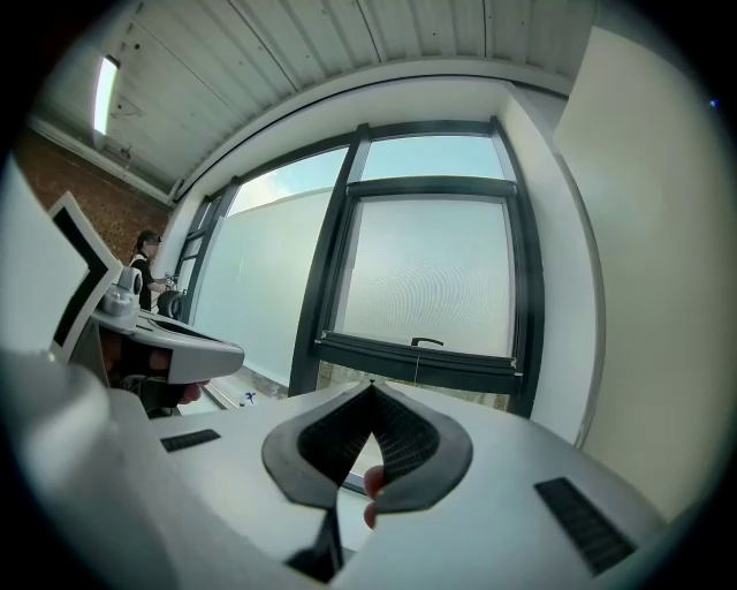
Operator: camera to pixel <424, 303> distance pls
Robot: 70.9 centimetres
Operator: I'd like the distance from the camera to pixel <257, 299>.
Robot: 100.3 centimetres
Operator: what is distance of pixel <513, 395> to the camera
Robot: 49.3 centimetres
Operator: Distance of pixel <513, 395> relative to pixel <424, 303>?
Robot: 51.3 centimetres
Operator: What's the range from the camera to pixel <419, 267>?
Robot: 74.7 centimetres
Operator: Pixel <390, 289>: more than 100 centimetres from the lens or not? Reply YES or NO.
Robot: NO
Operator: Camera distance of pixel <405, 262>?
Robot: 77.0 centimetres
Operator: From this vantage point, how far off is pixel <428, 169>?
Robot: 84.0 centimetres
